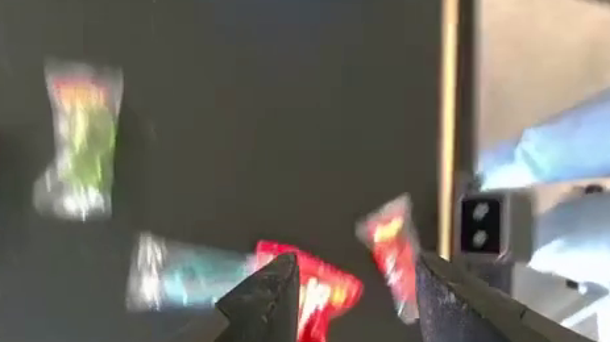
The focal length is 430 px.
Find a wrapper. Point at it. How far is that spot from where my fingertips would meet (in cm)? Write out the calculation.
Where the fingertips would meet: pixel (362, 275), depth ≈ 11.0 cm
Wrapper: pixel (73, 191), depth ≈ 22.8 cm
Forward = object depth − fingertip depth = 22.8 − 11.0 = 11.8 cm
Right of the fingertips ≈ -14.4 cm
Down from the fingertips ≈ -2.4 cm
Straight-line distance = √(forward² + right² + down²) = √(11.8² + (-14.4)² + (-2.4)²) = 18.8 cm
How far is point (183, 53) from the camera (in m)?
0.255
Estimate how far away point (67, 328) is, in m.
0.225
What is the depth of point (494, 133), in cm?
142.5
